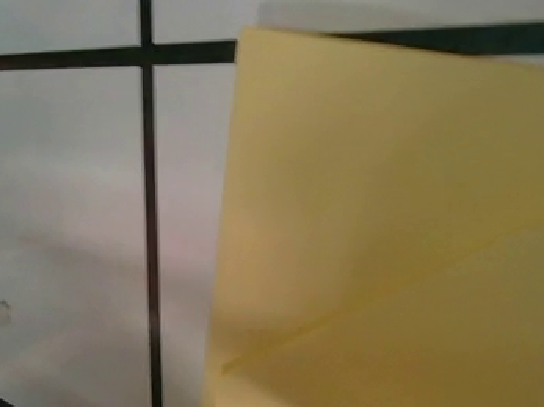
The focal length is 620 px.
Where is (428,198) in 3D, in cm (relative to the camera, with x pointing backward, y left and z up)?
(-9.1, -2.2, 0.1)

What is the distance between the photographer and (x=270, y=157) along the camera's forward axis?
107 millimetres

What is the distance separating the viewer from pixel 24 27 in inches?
5.64

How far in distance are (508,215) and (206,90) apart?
0.06 m

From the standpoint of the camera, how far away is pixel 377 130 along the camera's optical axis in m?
0.10

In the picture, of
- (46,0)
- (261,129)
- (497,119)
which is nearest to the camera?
(497,119)

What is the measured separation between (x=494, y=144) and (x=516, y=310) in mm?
23

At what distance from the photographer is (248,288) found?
0.11 meters

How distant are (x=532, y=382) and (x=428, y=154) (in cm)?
3.4

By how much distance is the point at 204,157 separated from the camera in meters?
0.12

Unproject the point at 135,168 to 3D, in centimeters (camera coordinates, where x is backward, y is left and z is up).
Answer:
(-12.7, 2.8, 0.7)

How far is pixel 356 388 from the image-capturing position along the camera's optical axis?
0.334 ft

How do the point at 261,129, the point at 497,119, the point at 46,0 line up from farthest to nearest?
the point at 46,0, the point at 261,129, the point at 497,119

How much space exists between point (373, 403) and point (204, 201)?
4.7cm

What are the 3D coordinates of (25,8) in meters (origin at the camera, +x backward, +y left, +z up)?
(-0.142, 0.057, 0.045)

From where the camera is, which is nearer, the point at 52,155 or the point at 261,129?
the point at 261,129

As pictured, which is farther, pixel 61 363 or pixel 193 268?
pixel 61 363

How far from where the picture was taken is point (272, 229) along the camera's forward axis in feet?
0.36

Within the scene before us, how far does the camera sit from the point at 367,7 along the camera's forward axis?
9.3 centimetres

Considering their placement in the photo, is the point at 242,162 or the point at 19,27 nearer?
the point at 242,162

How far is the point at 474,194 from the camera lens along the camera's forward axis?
0.09 meters

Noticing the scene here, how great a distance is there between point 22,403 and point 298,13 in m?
0.14
